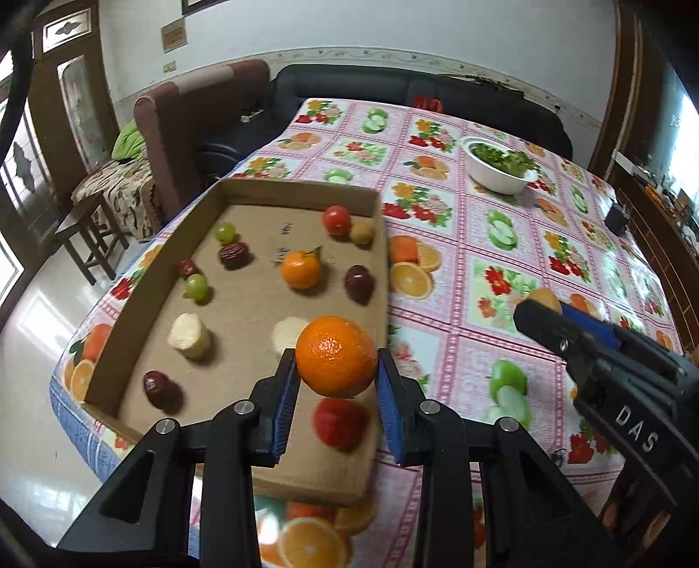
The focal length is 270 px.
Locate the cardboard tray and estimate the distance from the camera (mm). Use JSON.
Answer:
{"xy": [131, 302], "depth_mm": 184}

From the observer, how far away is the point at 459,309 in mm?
236

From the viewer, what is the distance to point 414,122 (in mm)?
473

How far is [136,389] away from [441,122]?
661 millimetres

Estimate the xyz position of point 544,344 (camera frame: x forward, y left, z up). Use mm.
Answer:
(103, -104, -29)

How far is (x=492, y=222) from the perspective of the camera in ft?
1.06

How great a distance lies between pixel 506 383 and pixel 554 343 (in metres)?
0.11

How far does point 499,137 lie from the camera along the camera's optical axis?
45.3 centimetres

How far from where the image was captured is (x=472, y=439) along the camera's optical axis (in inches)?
2.55

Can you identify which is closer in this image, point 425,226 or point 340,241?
point 340,241

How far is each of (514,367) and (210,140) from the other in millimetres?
1510

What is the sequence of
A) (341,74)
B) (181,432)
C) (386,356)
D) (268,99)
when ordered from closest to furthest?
(181,432), (386,356), (341,74), (268,99)

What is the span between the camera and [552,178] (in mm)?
415

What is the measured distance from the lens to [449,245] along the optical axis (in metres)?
0.29

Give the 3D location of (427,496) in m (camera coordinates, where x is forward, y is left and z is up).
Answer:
(0.045, -0.021, -0.048)

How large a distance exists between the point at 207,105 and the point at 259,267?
136.6 cm

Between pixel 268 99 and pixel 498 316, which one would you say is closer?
pixel 498 316

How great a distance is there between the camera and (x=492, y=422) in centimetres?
16.5
